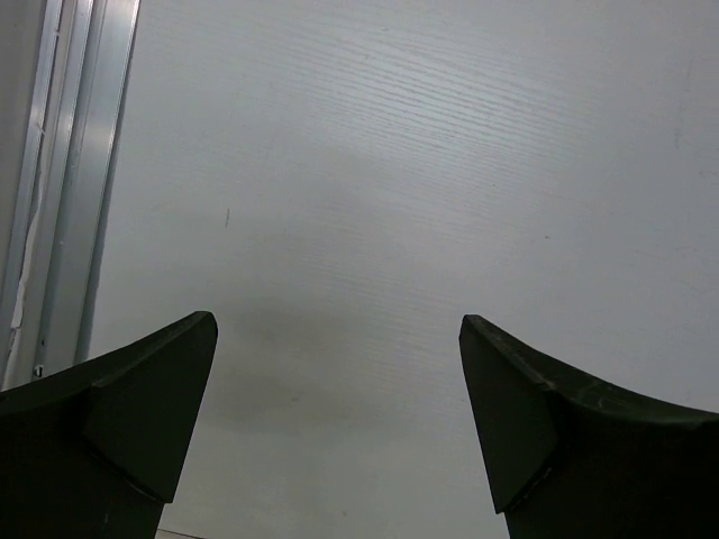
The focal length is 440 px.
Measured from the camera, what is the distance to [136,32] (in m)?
0.283

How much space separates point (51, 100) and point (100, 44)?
0.051 metres

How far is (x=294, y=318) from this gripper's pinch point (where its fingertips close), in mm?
172

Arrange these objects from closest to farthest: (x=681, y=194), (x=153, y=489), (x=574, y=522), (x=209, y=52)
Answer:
1. (x=574, y=522)
2. (x=153, y=489)
3. (x=209, y=52)
4. (x=681, y=194)

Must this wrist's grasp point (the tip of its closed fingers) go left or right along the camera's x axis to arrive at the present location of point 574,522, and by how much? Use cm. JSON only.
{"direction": "right", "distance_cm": 4.4}

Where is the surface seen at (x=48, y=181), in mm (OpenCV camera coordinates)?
(-211, -65, 305)

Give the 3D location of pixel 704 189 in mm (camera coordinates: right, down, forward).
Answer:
(251, -60, 309)

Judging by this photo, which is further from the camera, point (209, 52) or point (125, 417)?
point (209, 52)

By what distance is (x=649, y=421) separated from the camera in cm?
5.7

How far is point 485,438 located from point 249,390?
238 mm

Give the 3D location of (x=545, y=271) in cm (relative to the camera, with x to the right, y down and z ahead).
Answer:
(14.0, -0.2, 31.6)

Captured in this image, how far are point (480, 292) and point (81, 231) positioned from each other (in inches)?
11.29

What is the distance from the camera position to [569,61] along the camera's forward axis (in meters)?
0.291

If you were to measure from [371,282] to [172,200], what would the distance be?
0.487ft

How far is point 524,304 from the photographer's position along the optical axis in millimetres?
320

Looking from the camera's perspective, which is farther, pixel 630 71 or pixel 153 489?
pixel 630 71

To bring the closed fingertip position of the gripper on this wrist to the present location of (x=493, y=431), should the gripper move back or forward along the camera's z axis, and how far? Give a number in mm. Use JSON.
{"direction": "back", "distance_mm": 36}

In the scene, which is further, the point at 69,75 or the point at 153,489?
the point at 69,75

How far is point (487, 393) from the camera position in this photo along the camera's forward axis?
0.391 feet

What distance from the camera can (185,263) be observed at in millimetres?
309

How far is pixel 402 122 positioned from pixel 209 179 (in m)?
0.136

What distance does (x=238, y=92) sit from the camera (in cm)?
28.9

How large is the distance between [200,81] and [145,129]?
0.049m

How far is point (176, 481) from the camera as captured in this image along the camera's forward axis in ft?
0.401

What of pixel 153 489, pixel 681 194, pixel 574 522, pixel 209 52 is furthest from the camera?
pixel 681 194

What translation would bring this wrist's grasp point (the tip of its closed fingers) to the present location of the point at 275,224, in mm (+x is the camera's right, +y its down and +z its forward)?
(-47, -51, 156)

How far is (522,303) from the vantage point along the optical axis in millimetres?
320
